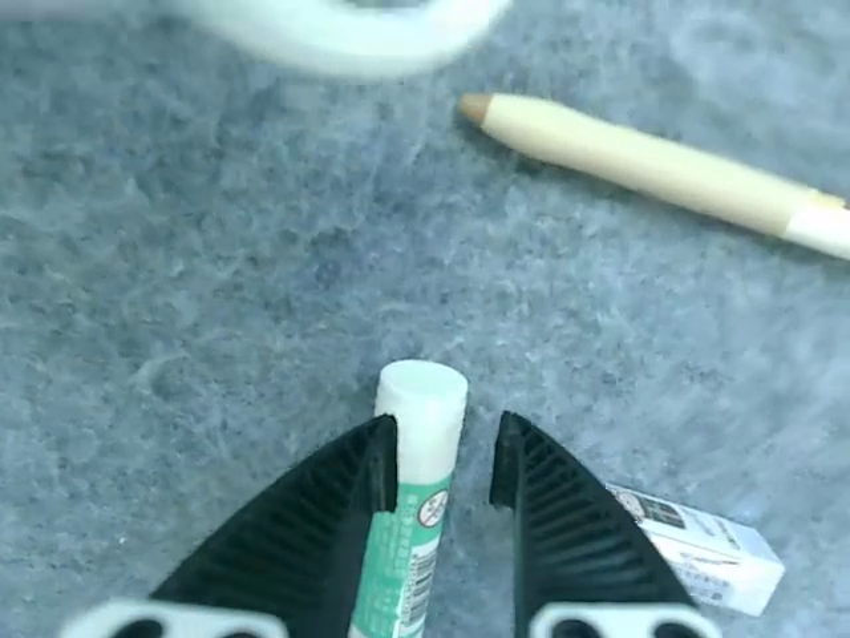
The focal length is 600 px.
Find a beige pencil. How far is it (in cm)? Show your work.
Pixel: (636, 168)
Edges: (649, 195), (667, 140)
Size in pixels = √((667 − 649)² + (195 − 140)²) = 58 px
Actual size ≈ 1.1 cm
Distance from the camera = focal length × actual size ÷ size in pixels = 600 × 1.1 ÷ 58 = 11.4 cm
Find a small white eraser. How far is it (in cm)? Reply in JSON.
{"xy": [699, 545], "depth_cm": 13.6}
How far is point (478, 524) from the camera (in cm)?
15.7
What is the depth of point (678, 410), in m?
0.14
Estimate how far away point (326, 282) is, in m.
0.14
